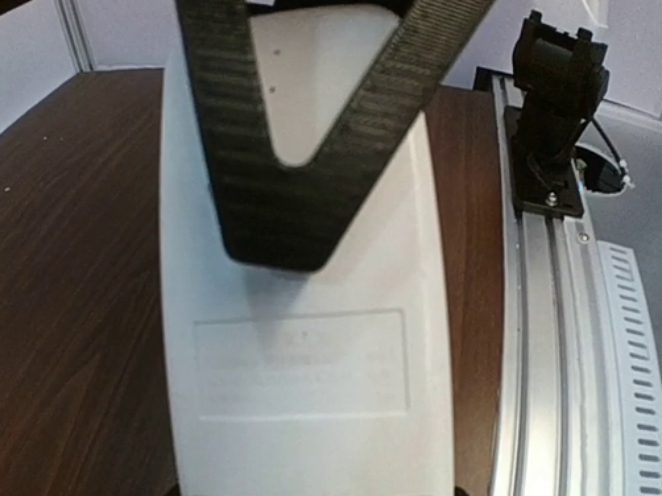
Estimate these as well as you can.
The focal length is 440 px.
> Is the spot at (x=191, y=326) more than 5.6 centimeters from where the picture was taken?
yes
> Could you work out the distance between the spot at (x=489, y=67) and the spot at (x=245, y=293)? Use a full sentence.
The direct distance between the spot at (x=489, y=67) and the spot at (x=245, y=293) works out to 62.7 centimeters.
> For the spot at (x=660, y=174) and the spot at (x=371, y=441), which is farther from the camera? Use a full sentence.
Of the spot at (x=660, y=174) and the spot at (x=371, y=441), the camera is farther from the spot at (x=660, y=174).
